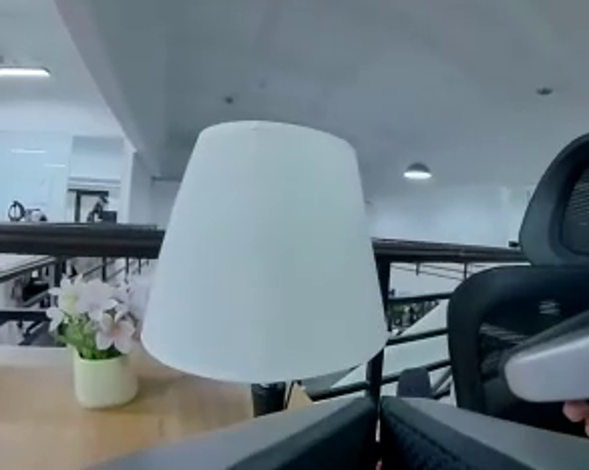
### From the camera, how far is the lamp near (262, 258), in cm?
21.4

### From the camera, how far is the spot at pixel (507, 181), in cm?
557.9

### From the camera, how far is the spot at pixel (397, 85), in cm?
434.3

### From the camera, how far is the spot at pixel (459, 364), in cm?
32.5

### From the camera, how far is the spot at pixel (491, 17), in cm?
257.0

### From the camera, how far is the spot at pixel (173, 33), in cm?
365.1

